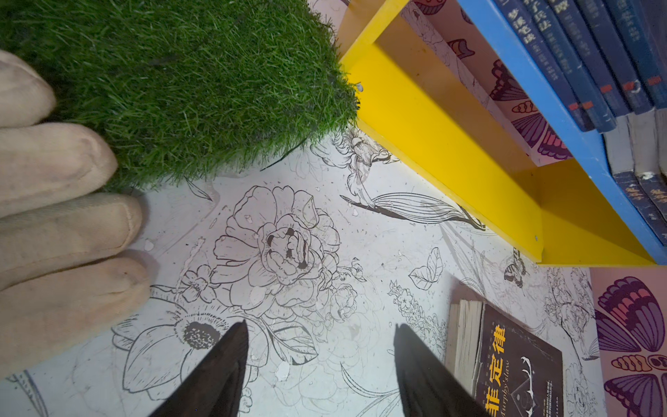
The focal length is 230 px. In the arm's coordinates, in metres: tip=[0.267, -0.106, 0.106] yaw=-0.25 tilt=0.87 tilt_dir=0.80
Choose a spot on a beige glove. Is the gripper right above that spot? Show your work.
Beige glove: pixel (59, 232)
Spot straight below the gripper: (250, 307)
Offset right in the picture ≈ -0.106 m
Offset up in the picture ≈ 0.043 m
Picture right, in the arm's axes = (cos(yaw), sin(yaw)) = (cos(-0.25), sin(-0.25)) = (0.969, -0.247)
Picture up, in the arm's axes = (-sin(yaw), cos(yaw)) = (0.247, 0.969)
Move = offset right × picture right + offset up × picture up = -0.106 × (0.969, -0.247) + 0.043 × (0.247, 0.969) = (-0.092, 0.068) m
Target = tip + move = (0.267, -0.106) + (-0.092, 0.068) = (0.175, -0.038) m
Length of the move = √((-0.092)² + 0.068²) = 0.114 m
Lined up (within 0.02 m)? 0.114 ≥ 0.02, so no
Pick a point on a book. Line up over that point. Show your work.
Book: pixel (508, 367)
Spot straight below the gripper: (250, 307)
Offset right in the picture ≈ 0.295 m
Offset up in the picture ≈ -0.080 m
Picture right, in the arm's axes = (cos(yaw), sin(yaw)) = (cos(-0.25), sin(-0.25)) = (0.969, -0.247)
Picture up, in the arm's axes = (-sin(yaw), cos(yaw)) = (0.247, 0.969)
Move = offset right × picture right + offset up × picture up = 0.295 × (0.969, -0.247) + (-0.080) × (0.247, 0.969) = (0.266, -0.150) m
Target = tip + move = (0.267, -0.106) + (0.266, -0.150) = (0.533, -0.256) m
Length of the move = √(0.266² + (-0.150)²) = 0.305 m
Lined up already (within 0.02 m)? 0.305 ≥ 0.02, so no
